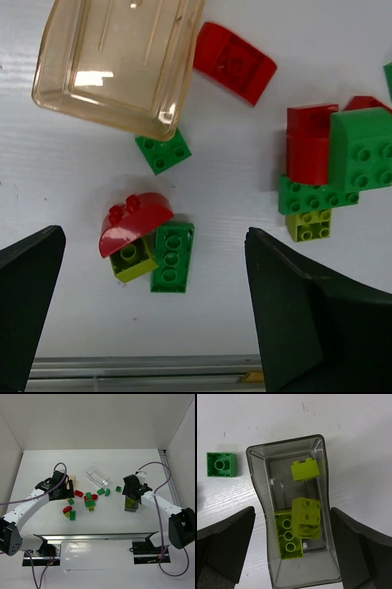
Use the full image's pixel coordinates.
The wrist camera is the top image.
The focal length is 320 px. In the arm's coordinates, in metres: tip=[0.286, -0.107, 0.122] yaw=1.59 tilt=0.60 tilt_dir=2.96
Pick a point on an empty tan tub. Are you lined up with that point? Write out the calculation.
Empty tan tub: pixel (116, 61)
Where the gripper would land if lowered straight down: (134, 179)
Offset right in the image ≈ -0.012 m
Offset up in the image ≈ 0.087 m
Image right, in the arm's axes = (cos(yaw), sin(yaw)) = (cos(1.59), sin(1.59)) = (-0.019, 1.000)
Image up, in the arm's axes = (-sin(yaw), cos(yaw)) = (-1.000, -0.019)
Move = offset right * image right + offset up * image up = -0.012 * (-0.019, 1.000) + 0.087 * (-1.000, -0.019) = (-0.087, -0.014) m
New position = tip + move = (0.286, -0.107) + (-0.087, -0.014) = (0.199, -0.121) m
Length of the move = sqrt((-0.087)^2 + (-0.014)^2) = 0.088 m
Lined up (within 0.02 m)? 0.088 >= 0.02, so no
